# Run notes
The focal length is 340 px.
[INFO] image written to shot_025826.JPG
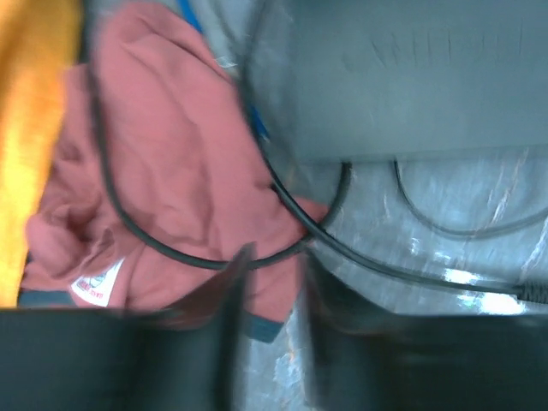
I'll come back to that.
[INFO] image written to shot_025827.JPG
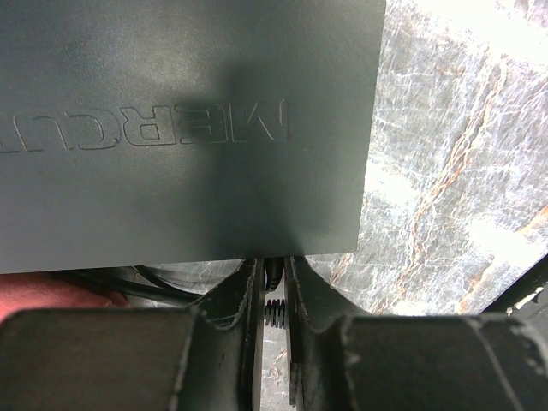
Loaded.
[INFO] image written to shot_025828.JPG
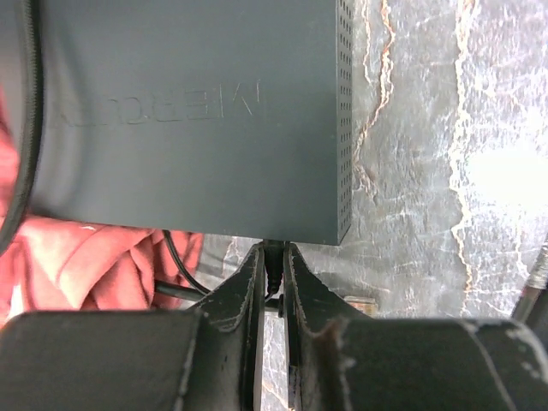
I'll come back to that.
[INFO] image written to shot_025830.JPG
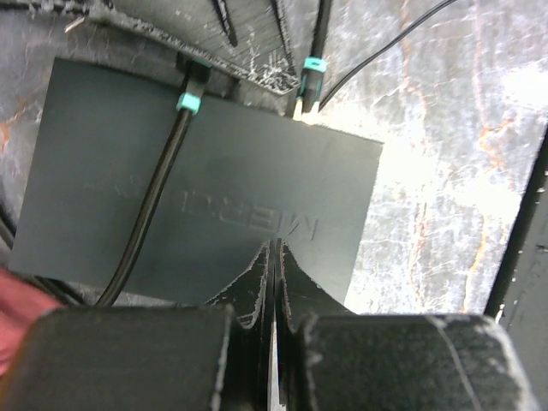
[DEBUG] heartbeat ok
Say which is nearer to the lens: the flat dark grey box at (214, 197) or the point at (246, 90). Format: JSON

{"estimate": "flat dark grey box at (214, 197)"}

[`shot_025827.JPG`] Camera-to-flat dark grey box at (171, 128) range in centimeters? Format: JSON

{"estimate_cm": 10.8}

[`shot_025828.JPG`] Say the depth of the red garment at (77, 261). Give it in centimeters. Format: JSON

{"estimate_cm": 15.6}

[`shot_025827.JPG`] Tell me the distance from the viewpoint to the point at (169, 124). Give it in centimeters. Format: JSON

{"estimate_cm": 10.7}

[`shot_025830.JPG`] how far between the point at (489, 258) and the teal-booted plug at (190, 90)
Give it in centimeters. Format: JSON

{"estimate_cm": 20.5}

